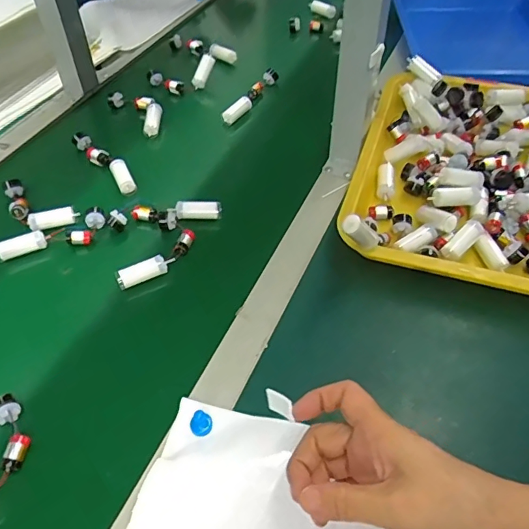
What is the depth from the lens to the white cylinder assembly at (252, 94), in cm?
76.3
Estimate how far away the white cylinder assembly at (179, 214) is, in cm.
58.4
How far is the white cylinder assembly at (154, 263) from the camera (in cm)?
54.2
